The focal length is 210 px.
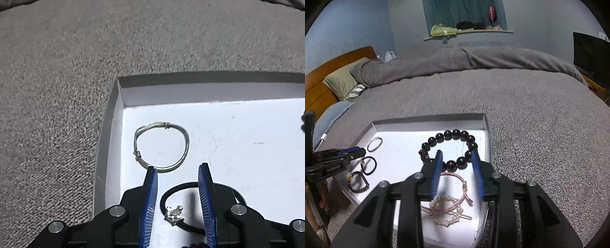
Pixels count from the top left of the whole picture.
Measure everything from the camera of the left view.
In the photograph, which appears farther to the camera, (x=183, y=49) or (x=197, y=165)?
(x=183, y=49)

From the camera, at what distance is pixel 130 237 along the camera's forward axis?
7.1cm

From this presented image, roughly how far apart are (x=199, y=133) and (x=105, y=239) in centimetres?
12.8

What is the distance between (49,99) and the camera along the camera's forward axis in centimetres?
20.5

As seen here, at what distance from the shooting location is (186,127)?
0.587 ft

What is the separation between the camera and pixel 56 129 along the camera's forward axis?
0.583 ft

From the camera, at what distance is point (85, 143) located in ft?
0.55

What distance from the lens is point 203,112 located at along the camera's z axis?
0.19 meters

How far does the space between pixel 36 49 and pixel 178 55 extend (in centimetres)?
23.0

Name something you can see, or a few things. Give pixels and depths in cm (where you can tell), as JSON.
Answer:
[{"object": "black hair tie", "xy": [179, 211]}, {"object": "grey tray", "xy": [109, 134], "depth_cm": 14.7}, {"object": "bed", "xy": [29, 67], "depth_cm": 24.9}]

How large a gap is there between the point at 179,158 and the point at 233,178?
1.81 inches

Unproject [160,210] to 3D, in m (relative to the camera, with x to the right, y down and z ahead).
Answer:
(0.005, 0.060, 0.133)

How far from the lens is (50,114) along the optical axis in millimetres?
190

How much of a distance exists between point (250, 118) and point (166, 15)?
0.27m

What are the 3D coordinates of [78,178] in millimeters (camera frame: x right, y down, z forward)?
(-58, 41, 148)

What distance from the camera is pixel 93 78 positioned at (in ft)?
0.74

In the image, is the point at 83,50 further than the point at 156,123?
Yes

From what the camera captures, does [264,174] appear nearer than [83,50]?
Yes
